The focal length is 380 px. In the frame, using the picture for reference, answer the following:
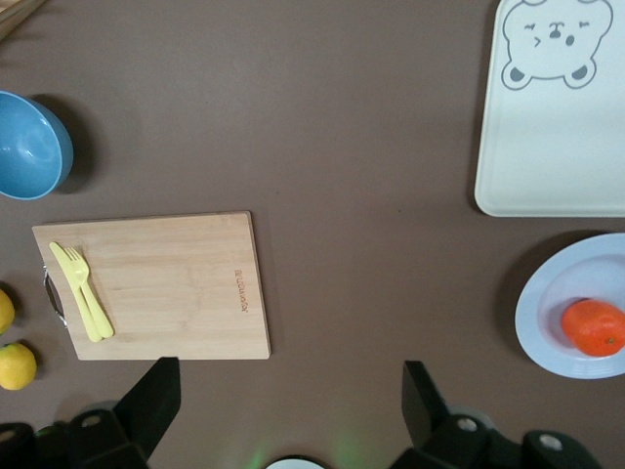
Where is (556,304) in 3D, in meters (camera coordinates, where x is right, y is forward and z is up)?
(0.341, 0.533, -0.093)

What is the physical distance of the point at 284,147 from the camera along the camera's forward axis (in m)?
0.498

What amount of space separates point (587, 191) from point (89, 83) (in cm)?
66.2

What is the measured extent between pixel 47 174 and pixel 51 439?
528 mm

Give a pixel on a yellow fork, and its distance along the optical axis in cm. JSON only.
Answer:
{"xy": [95, 308], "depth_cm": 58.6}

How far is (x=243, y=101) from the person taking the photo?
1.583ft

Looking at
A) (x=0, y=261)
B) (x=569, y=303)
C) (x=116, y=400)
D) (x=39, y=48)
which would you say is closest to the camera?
(x=39, y=48)

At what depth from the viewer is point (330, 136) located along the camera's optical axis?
1.603 ft

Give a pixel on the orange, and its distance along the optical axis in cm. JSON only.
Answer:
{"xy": [594, 327], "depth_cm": 49.0}

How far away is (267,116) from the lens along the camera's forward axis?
1.597 feet

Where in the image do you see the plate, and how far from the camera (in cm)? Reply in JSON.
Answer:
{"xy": [547, 302], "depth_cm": 52.7}

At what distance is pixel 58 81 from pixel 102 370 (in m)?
0.465

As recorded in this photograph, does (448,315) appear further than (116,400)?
No

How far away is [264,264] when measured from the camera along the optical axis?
0.558m

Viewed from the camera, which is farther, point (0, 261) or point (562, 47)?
point (0, 261)

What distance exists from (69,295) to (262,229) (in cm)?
33.2

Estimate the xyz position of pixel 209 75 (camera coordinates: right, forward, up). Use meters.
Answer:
(-0.134, 0.475, 0.206)

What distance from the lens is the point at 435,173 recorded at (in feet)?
1.620

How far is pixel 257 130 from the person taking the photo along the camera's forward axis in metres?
0.494

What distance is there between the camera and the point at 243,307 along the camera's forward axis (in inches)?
22.46
